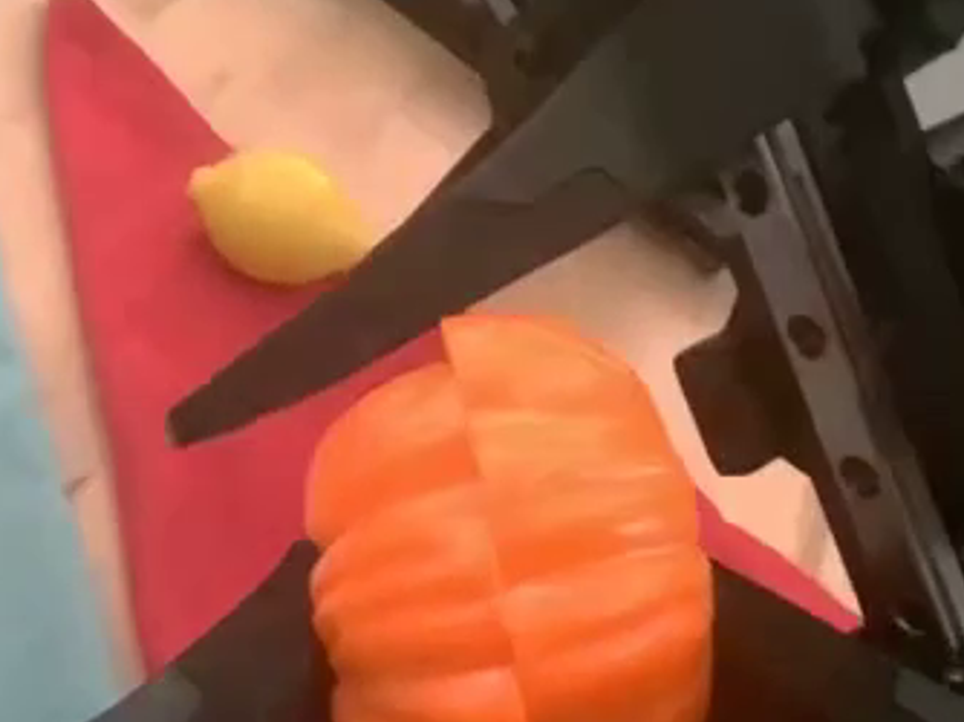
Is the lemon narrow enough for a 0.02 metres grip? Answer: no
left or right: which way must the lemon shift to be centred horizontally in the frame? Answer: right
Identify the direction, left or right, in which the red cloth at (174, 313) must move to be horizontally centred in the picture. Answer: right
